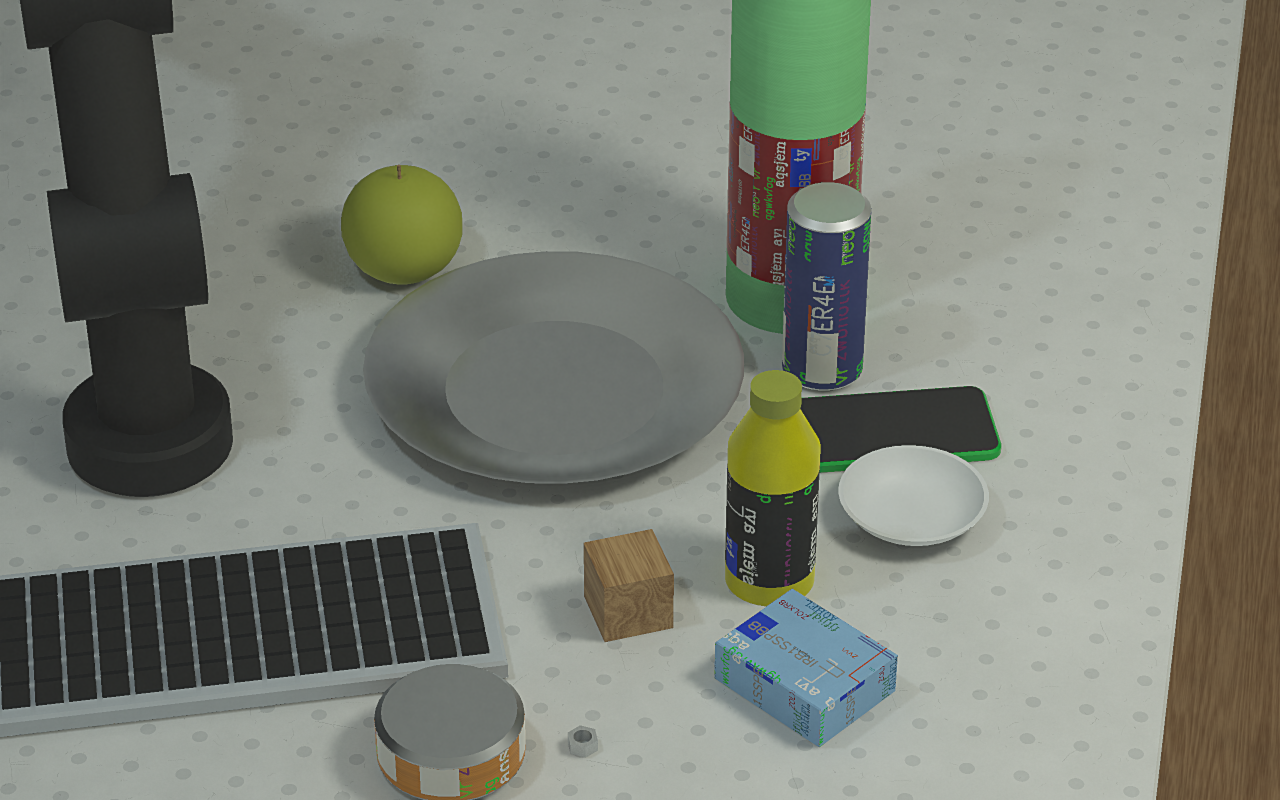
Operator: Which of these two is further from the camera: the can located at (450, 733), the plate located at (553, 367)?
[1] the plate
[2] the can
Robot: [1]
Operator: Estimate depth: point (858, 457).
[1] 2.11 metres
[2] 3.13 metres
[3] 1.42 metres
Robot: [1]
Operator: I'm wondering how far point (743, 244) is from the cube located at (628, 585).
[1] 0.32 metres
[2] 0.68 metres
Robot: [1]
Operator: I want to know how far the can located at (450, 733) is from the plate located at (553, 367).
[1] 0.24 metres
[2] 0.10 metres
[3] 0.15 metres
[4] 0.38 metres
Robot: [4]
Operator: Give me the direct distance from the bottle located at (772, 494) to point (323, 541).
[1] 0.43 metres
[2] 0.28 metres
[3] 0.19 metres
[4] 0.12 metres
Robot: [2]
Operator: Does the gap between the lens and the bottle located at (772, 494) exceed 2.7 metres?
[1] Yes
[2] No
Robot: [2]
Operator: Give me the range from the camera to the cube located at (628, 585).
[1] 0.92 metres
[2] 0.43 metres
[3] 1.96 metres
[4] 4.19 metres
Robot: [3]
